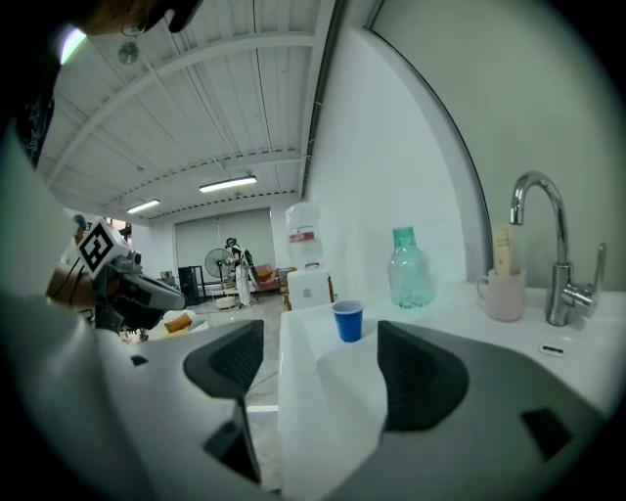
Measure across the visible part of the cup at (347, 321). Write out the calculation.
Real span: about 5.6 cm
Edge pixels: (335, 321), (362, 321)
Span in pixels = 362 - 335 = 27 px
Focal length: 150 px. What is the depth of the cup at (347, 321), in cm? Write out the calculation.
Depth = focal length * real span / span in pixels = 150 * 5.6 / 27 = 31.1 cm
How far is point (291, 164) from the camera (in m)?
2.91
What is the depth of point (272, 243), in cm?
411.1
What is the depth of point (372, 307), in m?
0.44
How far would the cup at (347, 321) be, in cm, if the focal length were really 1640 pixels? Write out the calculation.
Depth = focal length * real span / span in pixels = 1640 * 5.6 / 27 = 340.1 cm
